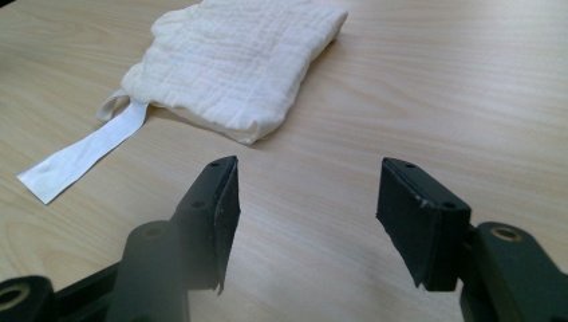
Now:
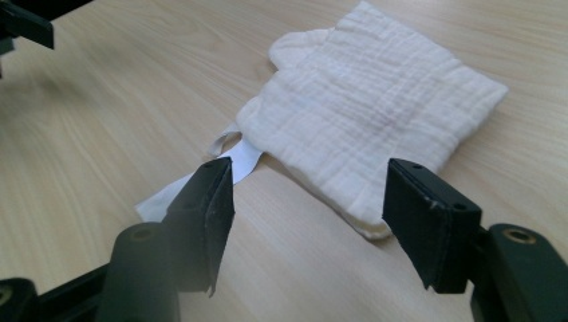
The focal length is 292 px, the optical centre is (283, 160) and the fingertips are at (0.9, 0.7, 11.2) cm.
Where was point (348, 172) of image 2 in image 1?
[227, 99]
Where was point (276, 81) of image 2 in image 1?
[155, 45]
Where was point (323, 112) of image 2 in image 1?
[200, 59]
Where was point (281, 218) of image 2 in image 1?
[171, 151]
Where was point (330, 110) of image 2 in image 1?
[207, 57]
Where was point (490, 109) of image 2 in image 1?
[333, 24]
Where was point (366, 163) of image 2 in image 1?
[242, 89]
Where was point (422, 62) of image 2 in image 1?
[277, 2]
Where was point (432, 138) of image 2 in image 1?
[288, 53]
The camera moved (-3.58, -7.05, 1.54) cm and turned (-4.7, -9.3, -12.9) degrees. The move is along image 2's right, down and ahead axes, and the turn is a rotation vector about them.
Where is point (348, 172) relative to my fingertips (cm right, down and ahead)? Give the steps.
In image 1: (227, 99)
Lens distortion: small
With the camera's turn undone = (227, 99) rotated by (4.7, 9.3, 12.9) degrees = (292, 69)
Parallax in y = 69 − 172 = -103 px
Pixels from centre = 69 − 160 = -91 px
Depth = (focal length × move down − pixels from centre × move ahead) ÷ parallax = (292 × (-7.05) − (-91) × 1.54) ÷ (-103) = (-2058.6 − (-140.14)) ÷ (-103) = -1918.46 ÷ (-103) = 18.6 cm
Right of the camera = (x − centre x) × depth ÷ focal length = (348 − 283) × 18.6 ÷ 292 = 4.1 cm
Down from the camera = (y − centre y) × depth ÷ focal length = (172 − 160) × 18.6 ÷ 292 = 0.8 cm
Offset = (right, down, depth) − fingertips = (4.1, 0.8, 18.6) − (0.9, 0.7, 11.2) = (3.2, 0.1, 7.4) cm
Is that point where the fingertips would close? no
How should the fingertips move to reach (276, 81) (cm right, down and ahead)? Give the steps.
In image 1: (155, 45)
Lens distortion: small
With the camera's turn undone = (155, 45) rotated by (4.7, 9.3, 12.9) degrees = (235, 2)
Parallax in y = 2 − 81 = -79 px
Pixels from centre = 2 − 160 = -158 px
Depth = (focal length × move down − pixels from centre × move ahead) ÷ parallax = (292 × (-7.05) − (-158) × 1.54) ÷ (-79) = (-2058.6 − (-243.32)) ÷ (-79) = -1815.28 ÷ (-79) = 23.0 cm
Right of the camera = (x − centre x) × depth ÷ focal length = (276 − 283) × 23.0 ÷ 292 = -0.6 cm
Down from the camera = (y − centre y) × depth ÷ focal length = (81 − 160) × 23.0 ÷ 292 = -6.2 cm
Offset = (right, down, depth) − fingertips = (-0.6, -6.2, 23.0) − (0.9, 0.7, 11.2) = (-1.5, -6.9, 11.8) cm
Is that point where the fingertips would close? no
